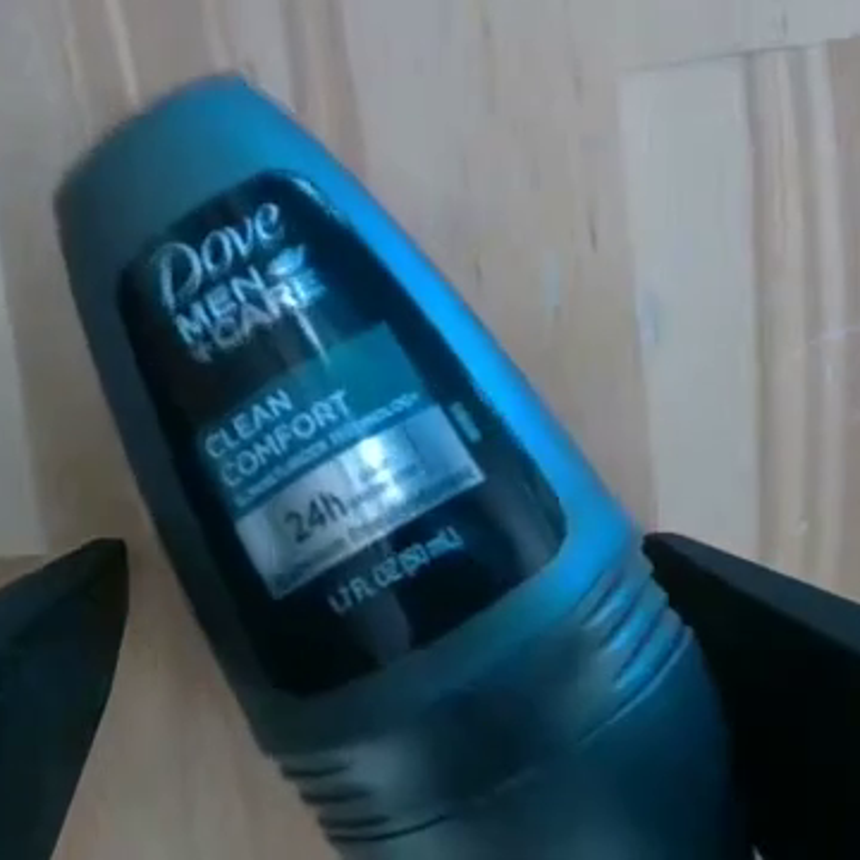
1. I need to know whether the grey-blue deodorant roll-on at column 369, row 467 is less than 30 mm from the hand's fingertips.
nope
